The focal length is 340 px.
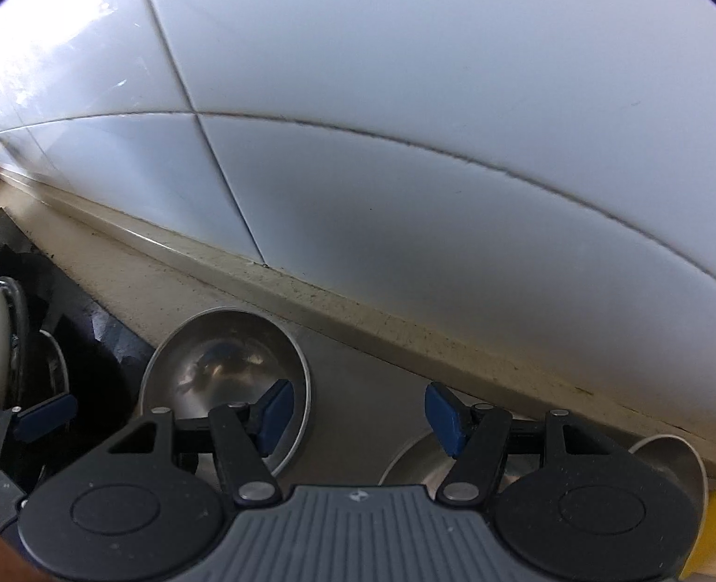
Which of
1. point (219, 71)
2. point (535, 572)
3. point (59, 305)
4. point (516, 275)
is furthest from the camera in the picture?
point (59, 305)

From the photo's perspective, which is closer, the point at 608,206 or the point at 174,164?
the point at 608,206

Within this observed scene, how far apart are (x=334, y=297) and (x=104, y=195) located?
252mm

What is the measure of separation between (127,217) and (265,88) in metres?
0.253

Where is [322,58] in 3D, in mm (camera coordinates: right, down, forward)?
(-10, -65, 81)

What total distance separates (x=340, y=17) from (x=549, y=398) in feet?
0.671

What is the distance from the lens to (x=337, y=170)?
0.393 ft

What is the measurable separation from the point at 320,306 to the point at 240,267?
2.57 inches

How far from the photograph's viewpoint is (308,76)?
0.088 meters

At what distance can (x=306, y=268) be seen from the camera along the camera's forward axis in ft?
0.656

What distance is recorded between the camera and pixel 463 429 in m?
0.084

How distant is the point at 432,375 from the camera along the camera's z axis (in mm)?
205

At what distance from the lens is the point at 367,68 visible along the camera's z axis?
7.9 centimetres

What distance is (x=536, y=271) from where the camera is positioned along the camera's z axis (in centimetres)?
11.4

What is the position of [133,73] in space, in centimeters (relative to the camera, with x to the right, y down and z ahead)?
(-9.9, -9.9, 10.6)

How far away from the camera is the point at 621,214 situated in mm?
76

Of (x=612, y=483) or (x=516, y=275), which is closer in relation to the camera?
(x=612, y=483)

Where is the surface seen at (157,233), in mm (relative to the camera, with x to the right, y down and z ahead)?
(-167, -49, 251)

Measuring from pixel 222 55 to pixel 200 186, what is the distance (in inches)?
3.66

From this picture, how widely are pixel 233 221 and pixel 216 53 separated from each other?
0.361 ft

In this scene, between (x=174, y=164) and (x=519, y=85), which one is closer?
(x=519, y=85)

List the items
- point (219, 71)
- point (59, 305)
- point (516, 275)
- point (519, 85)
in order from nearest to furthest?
point (519, 85), point (219, 71), point (516, 275), point (59, 305)

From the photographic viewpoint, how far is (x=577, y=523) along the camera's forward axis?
0.130 ft
